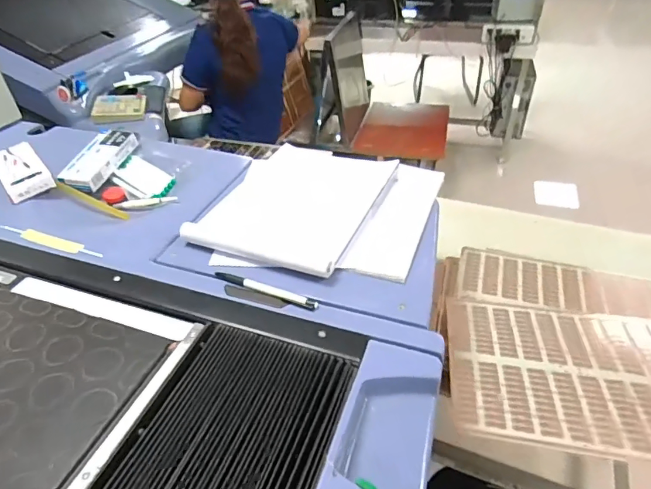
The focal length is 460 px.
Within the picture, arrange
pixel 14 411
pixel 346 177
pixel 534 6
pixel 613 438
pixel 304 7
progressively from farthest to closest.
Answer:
1. pixel 304 7
2. pixel 534 6
3. pixel 346 177
4. pixel 613 438
5. pixel 14 411

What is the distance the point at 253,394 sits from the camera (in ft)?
1.47

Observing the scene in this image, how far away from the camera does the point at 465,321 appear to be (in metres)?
0.70

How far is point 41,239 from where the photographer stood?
25.31 inches

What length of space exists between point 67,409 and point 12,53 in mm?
1508

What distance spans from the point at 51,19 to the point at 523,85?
7.384 ft

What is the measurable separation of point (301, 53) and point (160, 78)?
3.114 feet

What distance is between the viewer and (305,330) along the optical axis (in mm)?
501

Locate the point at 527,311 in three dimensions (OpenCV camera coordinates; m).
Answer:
(0.308, 0.102, 0.729)

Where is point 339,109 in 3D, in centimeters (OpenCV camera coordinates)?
(6.0, -61.6, 210.9)

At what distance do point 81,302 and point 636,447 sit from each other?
2.159ft

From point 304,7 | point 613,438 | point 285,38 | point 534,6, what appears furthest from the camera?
point 304,7

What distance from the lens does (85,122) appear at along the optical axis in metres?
1.47

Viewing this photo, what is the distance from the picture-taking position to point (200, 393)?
0.45 meters

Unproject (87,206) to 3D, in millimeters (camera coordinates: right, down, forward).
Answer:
(-391, -63, 732)

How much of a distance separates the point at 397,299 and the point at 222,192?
1.167 ft

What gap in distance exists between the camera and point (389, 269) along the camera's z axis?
570mm

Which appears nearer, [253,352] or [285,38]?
[253,352]

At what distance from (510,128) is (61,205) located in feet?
7.75

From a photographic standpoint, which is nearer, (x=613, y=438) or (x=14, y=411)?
(x=14, y=411)

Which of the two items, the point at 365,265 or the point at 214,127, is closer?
the point at 365,265

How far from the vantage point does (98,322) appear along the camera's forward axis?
0.52m

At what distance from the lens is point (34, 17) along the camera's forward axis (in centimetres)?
181.5
